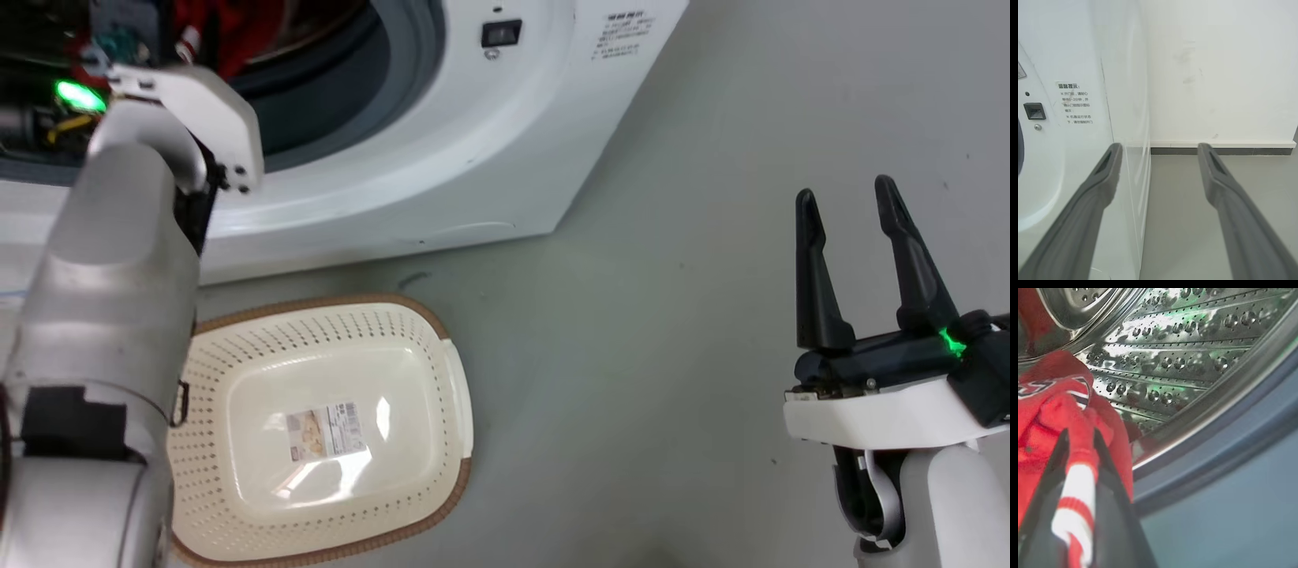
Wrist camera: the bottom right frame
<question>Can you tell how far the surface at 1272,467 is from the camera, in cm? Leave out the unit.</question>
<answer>15.2</answer>
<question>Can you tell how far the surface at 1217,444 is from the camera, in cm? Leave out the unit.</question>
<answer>17.4</answer>
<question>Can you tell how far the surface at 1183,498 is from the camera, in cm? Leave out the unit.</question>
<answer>17.0</answer>
